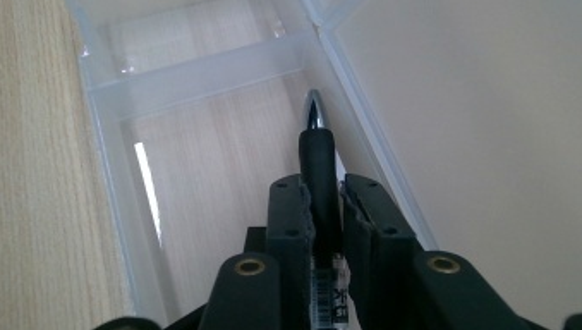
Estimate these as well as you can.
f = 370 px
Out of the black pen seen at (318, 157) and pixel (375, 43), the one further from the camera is pixel (375, 43).
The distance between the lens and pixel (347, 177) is 0.09 metres.
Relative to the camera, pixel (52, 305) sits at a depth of 0.10 metres.
